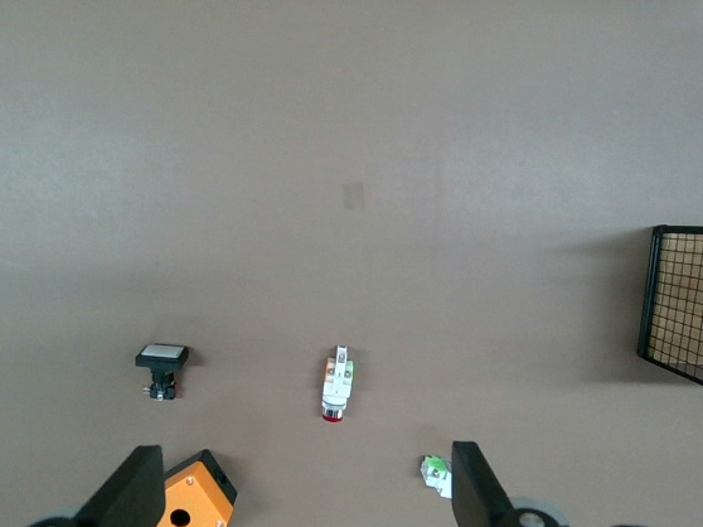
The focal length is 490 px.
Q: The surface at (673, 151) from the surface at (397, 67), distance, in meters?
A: ~0.330 meters.
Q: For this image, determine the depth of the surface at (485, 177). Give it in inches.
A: ~21.9 inches.
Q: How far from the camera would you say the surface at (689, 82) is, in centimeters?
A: ~55.5 centimeters.
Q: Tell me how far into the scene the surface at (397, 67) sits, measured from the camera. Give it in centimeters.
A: ~54.0 centimeters.
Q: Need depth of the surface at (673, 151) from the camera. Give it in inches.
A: ~22.1 inches.
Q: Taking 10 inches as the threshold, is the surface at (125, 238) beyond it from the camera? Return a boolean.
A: True
